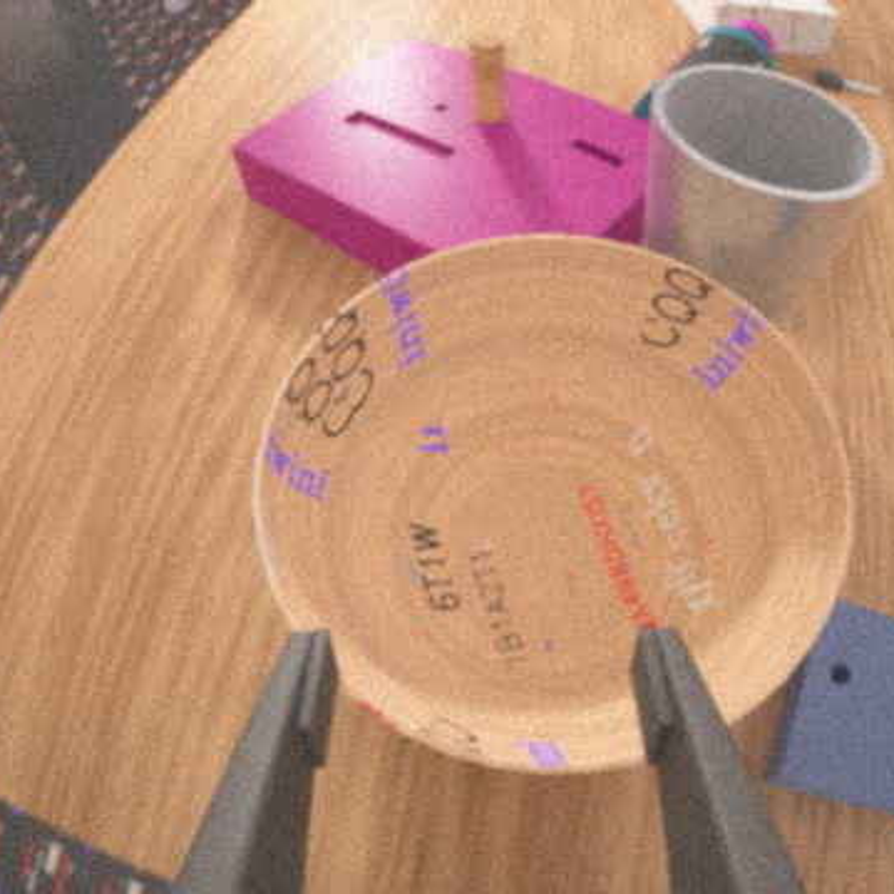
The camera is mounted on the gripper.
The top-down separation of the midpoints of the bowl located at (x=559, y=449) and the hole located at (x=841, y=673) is 0.09 m.
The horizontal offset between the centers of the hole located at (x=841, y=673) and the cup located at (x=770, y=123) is 0.13 m.
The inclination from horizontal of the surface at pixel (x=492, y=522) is 0 deg.
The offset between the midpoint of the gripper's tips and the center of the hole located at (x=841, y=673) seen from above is 0.10 m.
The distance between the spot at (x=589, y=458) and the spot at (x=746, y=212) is 0.09 m.
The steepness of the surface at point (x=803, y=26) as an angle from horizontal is 90 deg.
